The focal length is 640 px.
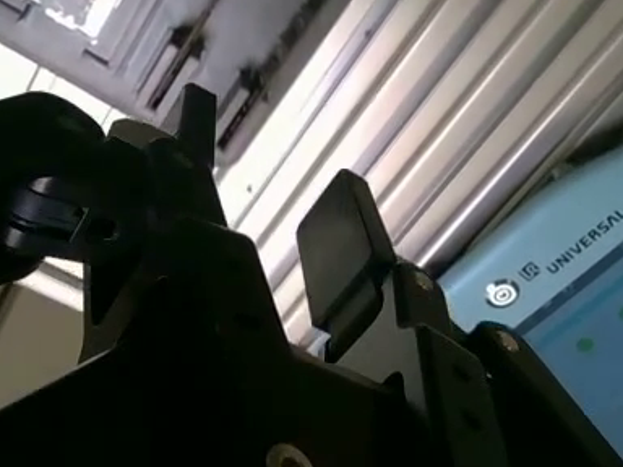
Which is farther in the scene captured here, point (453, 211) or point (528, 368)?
point (453, 211)

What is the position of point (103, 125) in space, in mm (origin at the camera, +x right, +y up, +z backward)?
(-103, 53, -305)

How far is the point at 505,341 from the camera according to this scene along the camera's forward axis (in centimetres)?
11.7

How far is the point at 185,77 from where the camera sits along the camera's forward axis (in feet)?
0.89

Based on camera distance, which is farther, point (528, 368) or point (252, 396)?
point (528, 368)

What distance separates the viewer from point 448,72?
30.9 centimetres

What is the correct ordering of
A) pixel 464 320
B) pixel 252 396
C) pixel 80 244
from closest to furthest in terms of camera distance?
pixel 252 396 < pixel 80 244 < pixel 464 320

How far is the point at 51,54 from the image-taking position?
10.90 inches

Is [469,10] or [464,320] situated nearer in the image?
[469,10]

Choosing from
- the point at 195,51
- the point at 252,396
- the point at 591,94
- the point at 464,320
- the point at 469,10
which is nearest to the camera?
the point at 252,396

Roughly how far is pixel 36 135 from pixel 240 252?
3.6 centimetres

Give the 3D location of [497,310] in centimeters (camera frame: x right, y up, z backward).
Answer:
(9.4, -3.9, -34.4)

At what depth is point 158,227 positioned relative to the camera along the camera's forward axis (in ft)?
0.31

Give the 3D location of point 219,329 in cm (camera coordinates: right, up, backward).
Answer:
(-1.1, -1.1, -7.7)

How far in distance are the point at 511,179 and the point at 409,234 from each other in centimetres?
6.0

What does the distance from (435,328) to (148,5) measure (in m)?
0.21

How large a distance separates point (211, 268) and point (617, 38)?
0.29 meters

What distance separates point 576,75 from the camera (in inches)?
12.44

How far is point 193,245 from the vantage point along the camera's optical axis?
92mm

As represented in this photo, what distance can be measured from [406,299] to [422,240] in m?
0.25

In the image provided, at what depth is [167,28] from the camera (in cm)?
27.5

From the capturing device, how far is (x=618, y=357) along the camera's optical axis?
374 millimetres

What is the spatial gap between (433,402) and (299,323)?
29.8 cm
